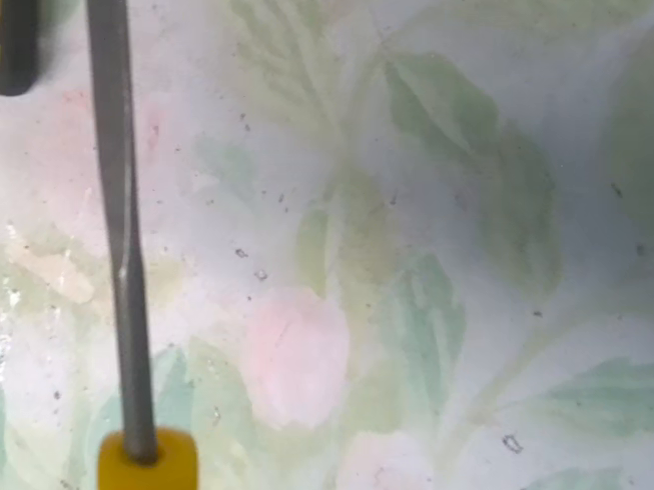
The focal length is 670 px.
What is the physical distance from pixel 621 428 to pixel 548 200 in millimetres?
65

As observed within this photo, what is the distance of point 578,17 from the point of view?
208 millimetres

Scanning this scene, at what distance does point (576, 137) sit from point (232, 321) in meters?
0.107

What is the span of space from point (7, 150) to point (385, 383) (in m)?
0.128

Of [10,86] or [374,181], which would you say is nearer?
[10,86]

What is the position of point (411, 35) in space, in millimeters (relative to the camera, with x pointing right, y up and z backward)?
(22, 56, -200)

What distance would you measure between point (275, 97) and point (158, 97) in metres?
0.034

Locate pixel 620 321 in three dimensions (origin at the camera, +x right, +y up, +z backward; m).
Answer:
(0.077, -0.018, -0.227)

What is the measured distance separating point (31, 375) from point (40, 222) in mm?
44

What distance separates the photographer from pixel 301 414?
0.213m

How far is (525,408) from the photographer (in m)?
0.226

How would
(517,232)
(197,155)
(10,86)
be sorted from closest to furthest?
1. (10,86)
2. (197,155)
3. (517,232)

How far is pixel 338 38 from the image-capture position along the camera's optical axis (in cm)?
19.6

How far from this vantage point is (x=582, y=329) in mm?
225

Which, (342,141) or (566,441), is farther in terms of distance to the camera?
(566,441)

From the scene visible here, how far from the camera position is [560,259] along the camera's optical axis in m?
0.220

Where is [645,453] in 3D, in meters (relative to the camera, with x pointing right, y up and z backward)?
(0.084, -0.053, -0.235)

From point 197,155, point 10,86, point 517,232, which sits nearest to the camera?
point 10,86

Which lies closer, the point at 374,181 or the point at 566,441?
the point at 374,181

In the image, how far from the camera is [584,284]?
0.223m

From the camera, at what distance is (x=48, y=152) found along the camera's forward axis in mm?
184

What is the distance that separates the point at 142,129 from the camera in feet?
0.619

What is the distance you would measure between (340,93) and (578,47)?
6.5 cm
